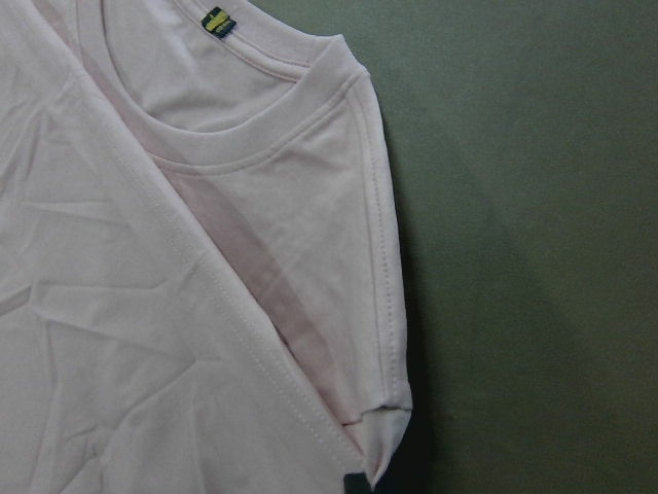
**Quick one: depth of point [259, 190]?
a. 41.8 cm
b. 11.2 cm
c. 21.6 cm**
c

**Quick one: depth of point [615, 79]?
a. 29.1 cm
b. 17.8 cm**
b

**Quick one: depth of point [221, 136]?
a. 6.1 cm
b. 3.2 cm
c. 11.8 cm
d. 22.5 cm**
d

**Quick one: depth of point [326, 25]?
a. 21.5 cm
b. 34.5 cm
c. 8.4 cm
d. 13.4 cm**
a

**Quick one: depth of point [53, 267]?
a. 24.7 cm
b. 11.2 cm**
a

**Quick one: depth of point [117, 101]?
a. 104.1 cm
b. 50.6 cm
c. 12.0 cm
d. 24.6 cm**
d

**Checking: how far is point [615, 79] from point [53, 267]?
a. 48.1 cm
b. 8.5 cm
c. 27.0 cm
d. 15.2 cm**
c

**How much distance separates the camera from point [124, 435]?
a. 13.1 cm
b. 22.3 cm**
b

